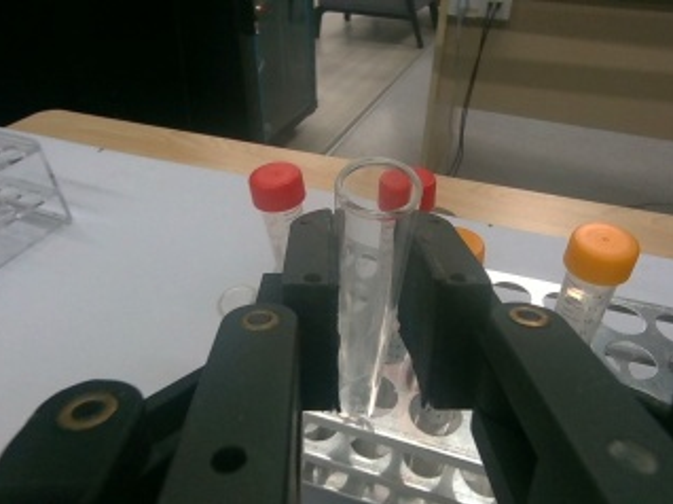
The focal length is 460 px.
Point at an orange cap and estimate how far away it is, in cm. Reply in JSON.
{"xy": [604, 248], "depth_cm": 14.7}
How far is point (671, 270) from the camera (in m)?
0.33
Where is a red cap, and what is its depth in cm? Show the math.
Location: (276, 178)
Endpoints: (250, 186), (303, 186)
Apparent size = 303 - 250 = 53 px
Actual size ~ 2.0 cm
Depth = focal length * actual size / apparent size = 460 * 2.0 / 53 = 17.4 cm
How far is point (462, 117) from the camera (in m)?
1.45
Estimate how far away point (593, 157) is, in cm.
189.2
